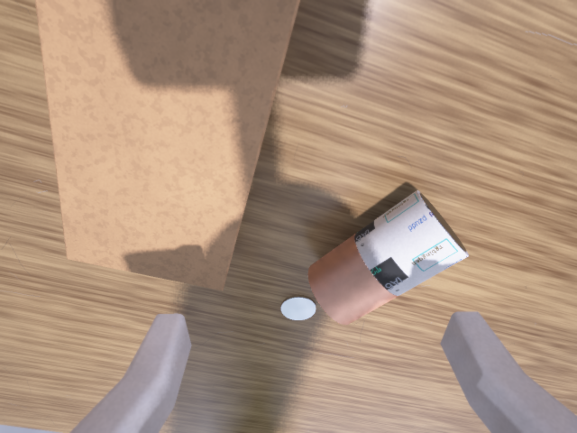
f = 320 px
Q: Verify: TCP axis passes within 24 millimeters of the coin.
[A] Yes
[B] No
A: B
Q: What is the distance that the fingertips are from the point at (49, 279)?
[A] 339 millimeters
[B] 159 millimeters
A: B
Q: Determine how far the end effector tips are from the box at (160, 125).
[A] 41 millimeters
[B] 83 millimeters
[C] 167 millimeters
A: B
Q: Would the hand remain short of the coin following a 50 millimeters forward move along its axis?
[A] No
[B] Yes
A: B
Q: How far forward along the gripper's pointing direction does the battery sit relative to the gripper's fingertips?
[A] 32 millimeters
[B] 75 millimeters
[C] 49 millimeters
[D] 21 millimeters
A: A
Q: How far is the point at (561, 316) beyond where the jaws currently end, along the gripper axis?
[A] 62 millimeters
[B] 94 millimeters
A: A
Q: The point at (576, 293): how far in front of the fingers, along the direction the hand points?
[A] 111 millimeters
[B] 61 millimeters
A: B
